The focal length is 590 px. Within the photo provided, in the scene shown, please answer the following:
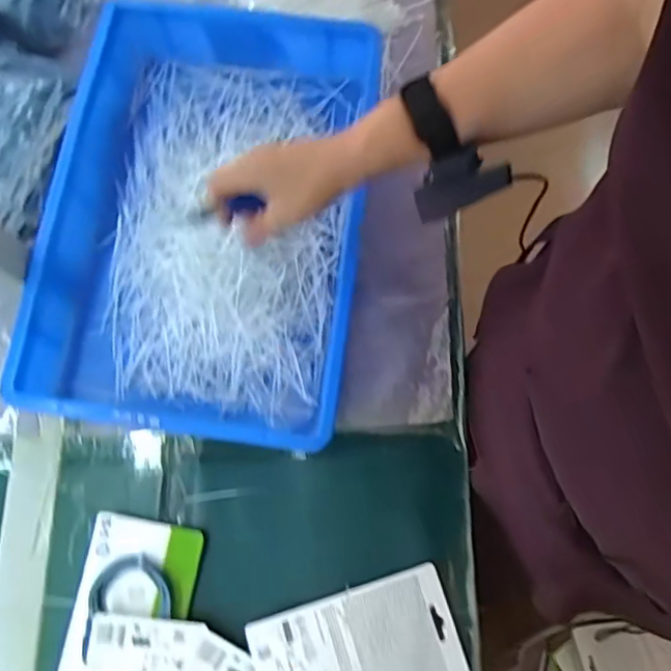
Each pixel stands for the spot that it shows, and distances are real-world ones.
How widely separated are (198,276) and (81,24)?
1.078 feet

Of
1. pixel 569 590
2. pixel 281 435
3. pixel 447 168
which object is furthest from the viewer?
pixel 281 435

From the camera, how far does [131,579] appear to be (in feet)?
1.759

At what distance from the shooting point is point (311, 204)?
0.453 metres

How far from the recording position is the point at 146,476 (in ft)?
1.861

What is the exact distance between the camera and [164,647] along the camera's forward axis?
519 mm

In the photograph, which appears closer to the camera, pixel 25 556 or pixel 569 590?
pixel 569 590

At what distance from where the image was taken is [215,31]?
2.013 ft

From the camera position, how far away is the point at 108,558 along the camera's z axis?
1.770 feet

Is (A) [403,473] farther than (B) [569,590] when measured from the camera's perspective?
Yes

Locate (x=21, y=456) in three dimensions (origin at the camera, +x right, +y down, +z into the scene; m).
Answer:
(-0.309, 0.119, 0.580)

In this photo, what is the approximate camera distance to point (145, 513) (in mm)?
567

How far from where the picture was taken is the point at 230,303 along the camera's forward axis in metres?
0.561

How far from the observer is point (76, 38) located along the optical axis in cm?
67.3

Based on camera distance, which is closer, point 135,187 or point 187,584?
point 187,584

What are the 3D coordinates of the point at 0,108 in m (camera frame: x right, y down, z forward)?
(-0.332, -0.225, 0.584)

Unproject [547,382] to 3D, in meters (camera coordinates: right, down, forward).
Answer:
(0.115, 0.025, 0.323)

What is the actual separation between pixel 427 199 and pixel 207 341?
254mm

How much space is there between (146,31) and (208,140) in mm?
128

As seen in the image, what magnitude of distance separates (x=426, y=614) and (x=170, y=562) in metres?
0.239

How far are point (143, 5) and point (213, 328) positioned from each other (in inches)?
13.37

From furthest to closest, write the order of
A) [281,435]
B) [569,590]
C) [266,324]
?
1. [266,324]
2. [281,435]
3. [569,590]

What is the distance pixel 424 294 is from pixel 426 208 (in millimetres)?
172
